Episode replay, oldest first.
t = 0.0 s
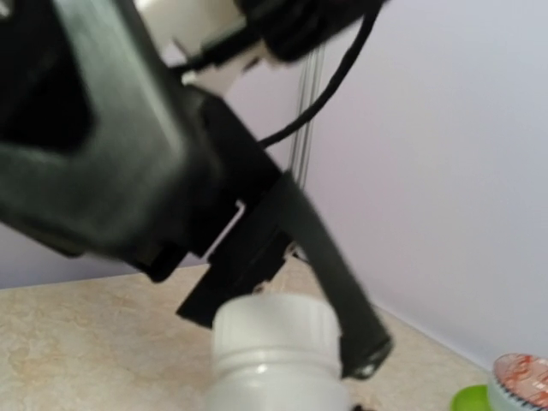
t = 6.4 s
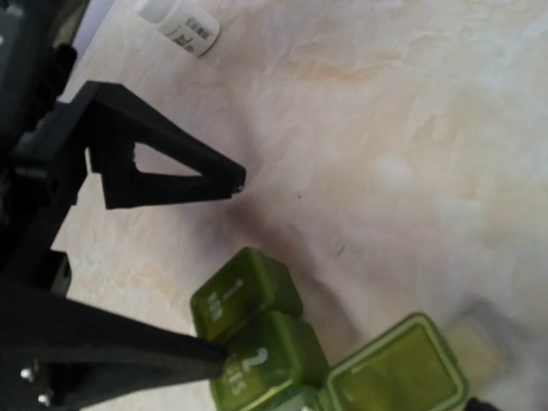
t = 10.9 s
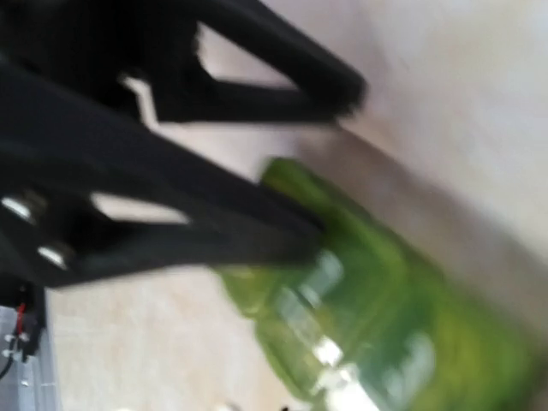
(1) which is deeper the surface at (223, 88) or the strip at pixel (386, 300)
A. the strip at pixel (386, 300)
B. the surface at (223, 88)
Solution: B.
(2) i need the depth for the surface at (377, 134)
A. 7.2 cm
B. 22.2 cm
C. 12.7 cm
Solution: C.
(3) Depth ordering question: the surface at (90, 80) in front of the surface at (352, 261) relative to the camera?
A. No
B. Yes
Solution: A.
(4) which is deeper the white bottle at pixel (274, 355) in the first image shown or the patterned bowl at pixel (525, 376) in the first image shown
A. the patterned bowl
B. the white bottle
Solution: A.
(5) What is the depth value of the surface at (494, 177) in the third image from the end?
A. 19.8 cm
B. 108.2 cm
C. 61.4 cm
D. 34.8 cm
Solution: C.
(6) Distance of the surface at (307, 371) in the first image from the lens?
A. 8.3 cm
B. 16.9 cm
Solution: A.
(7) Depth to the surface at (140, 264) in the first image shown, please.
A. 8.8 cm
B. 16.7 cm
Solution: B.
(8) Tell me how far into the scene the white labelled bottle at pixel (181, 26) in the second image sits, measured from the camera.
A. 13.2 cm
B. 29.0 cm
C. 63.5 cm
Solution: B.
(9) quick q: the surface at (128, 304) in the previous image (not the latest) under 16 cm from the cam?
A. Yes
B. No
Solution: B.
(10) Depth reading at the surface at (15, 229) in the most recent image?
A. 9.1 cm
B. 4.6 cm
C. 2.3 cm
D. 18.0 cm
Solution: A.
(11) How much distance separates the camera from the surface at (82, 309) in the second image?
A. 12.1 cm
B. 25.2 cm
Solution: A.
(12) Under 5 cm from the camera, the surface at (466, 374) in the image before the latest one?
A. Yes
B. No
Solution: B.
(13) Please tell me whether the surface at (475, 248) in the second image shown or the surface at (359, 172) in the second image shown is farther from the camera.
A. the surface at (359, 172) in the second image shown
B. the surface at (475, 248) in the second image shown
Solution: A.
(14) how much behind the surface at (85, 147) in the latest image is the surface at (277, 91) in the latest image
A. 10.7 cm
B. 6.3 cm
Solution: B.
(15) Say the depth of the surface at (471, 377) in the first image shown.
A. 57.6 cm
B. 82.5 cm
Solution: A.
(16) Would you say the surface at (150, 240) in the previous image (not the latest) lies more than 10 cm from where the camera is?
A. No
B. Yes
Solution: B.
